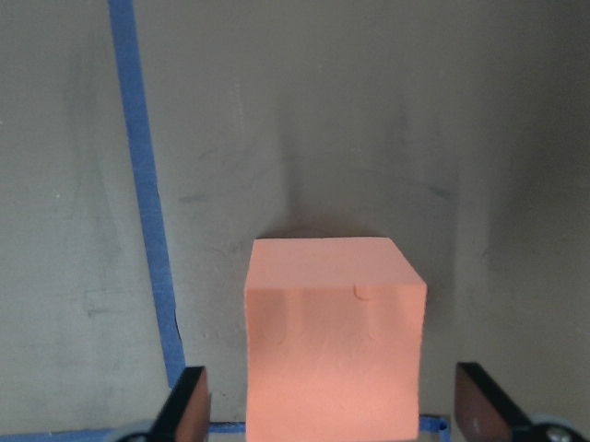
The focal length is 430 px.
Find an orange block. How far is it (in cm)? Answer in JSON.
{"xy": [335, 304], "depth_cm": 14.0}
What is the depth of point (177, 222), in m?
0.191
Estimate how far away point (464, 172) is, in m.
0.187
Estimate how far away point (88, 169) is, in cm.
18.5
